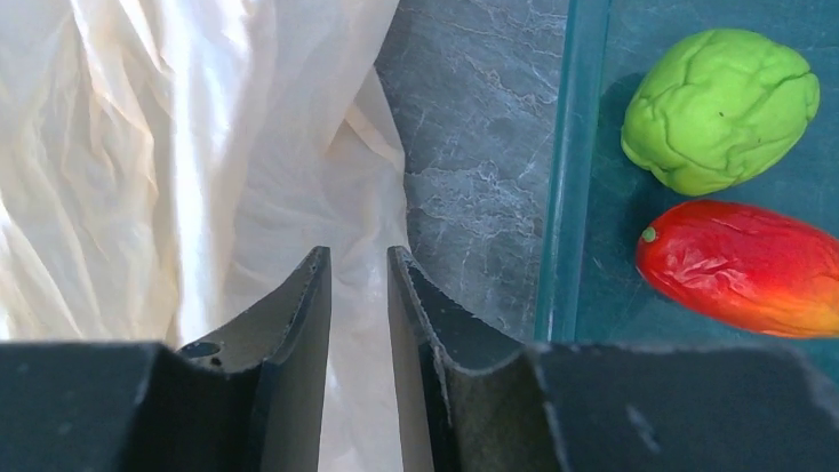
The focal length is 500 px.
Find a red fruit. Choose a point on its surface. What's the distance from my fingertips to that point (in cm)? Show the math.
Where the fingertips would meet: pixel (359, 256), depth: about 14.9 cm
Red fruit: pixel (751, 266), depth: about 20.8 cm
Forward = object depth - fingertip depth = 20.8 - 14.9 = 5.9 cm
Right of the fingertips: about 16.6 cm
Down from the fingertips: about 1.1 cm
Straight-line distance = sqrt(forward^2 + right^2 + down^2) = sqrt(5.9^2 + 16.6^2 + 1.1^2) = 17.7 cm
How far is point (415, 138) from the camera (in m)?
0.268
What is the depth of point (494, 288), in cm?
26.3
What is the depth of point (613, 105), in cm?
26.2
